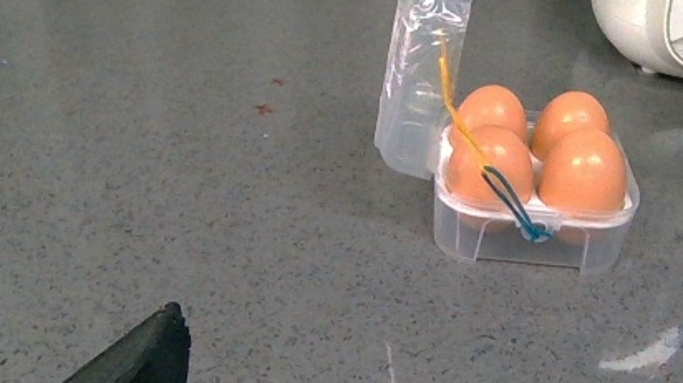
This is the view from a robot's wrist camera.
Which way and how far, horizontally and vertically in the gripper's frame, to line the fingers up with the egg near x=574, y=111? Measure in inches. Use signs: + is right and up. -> [3.3, -2.7]
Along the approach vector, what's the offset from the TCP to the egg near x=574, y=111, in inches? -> 9.6
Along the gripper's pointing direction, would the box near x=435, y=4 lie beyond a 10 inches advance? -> no
